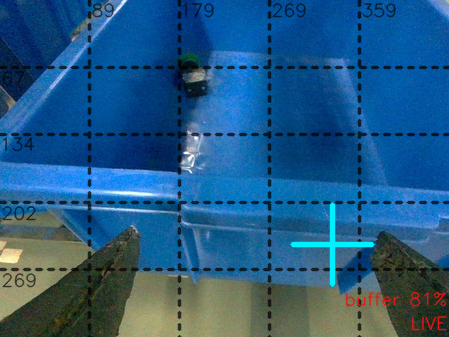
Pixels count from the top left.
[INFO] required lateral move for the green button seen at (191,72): left
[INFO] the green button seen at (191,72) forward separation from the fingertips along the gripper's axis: 16.2 in
